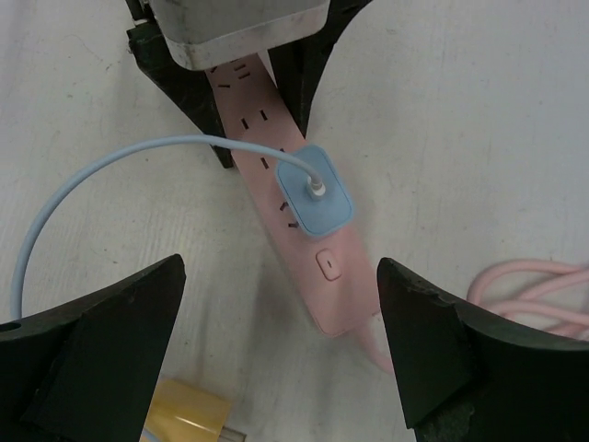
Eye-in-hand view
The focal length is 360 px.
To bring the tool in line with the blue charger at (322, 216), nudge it right.
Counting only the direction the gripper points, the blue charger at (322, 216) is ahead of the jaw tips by 1 in.
